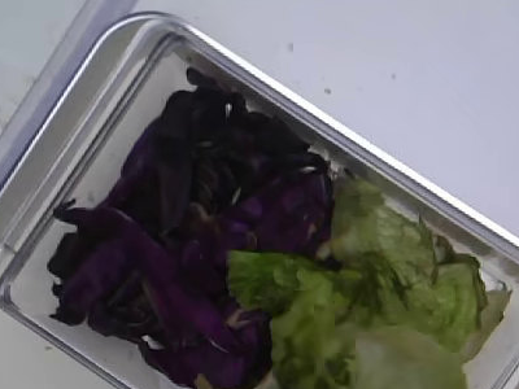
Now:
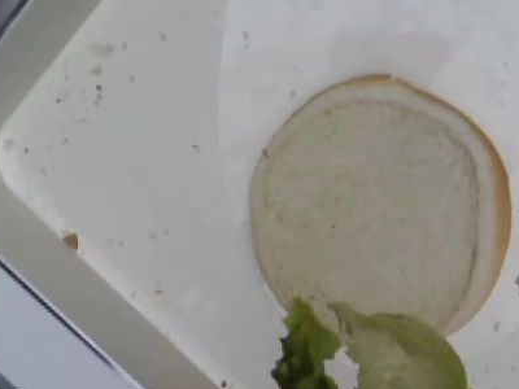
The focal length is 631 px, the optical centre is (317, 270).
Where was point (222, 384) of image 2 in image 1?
out of view
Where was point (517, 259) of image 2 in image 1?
out of view
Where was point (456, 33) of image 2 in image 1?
out of view
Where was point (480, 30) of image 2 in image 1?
out of view
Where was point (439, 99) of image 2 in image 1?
out of view
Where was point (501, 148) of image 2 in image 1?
out of view
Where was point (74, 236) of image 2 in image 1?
out of view
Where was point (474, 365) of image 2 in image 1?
out of view
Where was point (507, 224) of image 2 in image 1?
out of view
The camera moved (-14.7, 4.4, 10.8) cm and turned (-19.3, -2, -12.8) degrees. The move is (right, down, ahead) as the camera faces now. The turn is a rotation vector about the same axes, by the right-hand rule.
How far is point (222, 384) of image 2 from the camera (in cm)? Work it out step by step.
In image 1: out of view, so can't triangulate
Estimated depth ~ 26.0 cm
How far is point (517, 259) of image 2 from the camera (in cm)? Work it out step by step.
In image 1: out of view, so can't triangulate
Estimated depth ~ 23.1 cm
